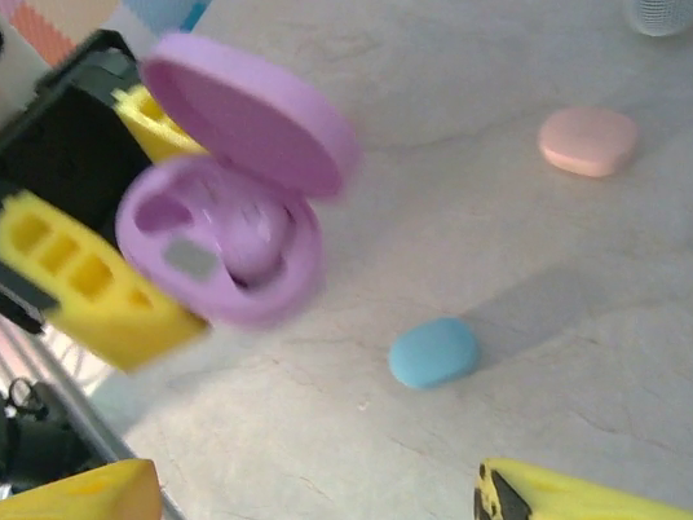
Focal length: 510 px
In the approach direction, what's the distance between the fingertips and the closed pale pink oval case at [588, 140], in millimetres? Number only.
280
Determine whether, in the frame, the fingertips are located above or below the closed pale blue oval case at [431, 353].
below
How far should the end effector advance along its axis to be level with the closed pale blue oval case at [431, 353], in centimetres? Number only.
22.0
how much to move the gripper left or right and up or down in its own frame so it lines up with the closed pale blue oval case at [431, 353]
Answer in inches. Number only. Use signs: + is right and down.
(3.1, 4.5)
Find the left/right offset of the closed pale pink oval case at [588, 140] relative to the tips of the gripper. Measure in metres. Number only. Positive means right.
0.185
